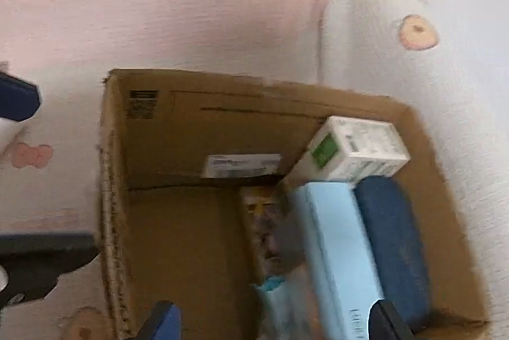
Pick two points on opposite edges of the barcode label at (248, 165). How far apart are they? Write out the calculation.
Actual span ≈ 7.8 cm
Edge pixels: (204, 167), (278, 165)
Span in the image = √((278 - 204)² + (167 - 165)²) = 74 px
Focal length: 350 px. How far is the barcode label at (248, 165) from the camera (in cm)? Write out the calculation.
Depth = focal length · actual span / span in the image = 350 · 7.8 / 74 = 36.9 cm
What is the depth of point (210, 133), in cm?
30.3
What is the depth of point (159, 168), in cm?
33.1
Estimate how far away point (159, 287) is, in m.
0.338
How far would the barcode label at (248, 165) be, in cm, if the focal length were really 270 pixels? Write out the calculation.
Depth = focal length · actual span / span in the image = 270 · 7.8 / 74 = 28.5 cm
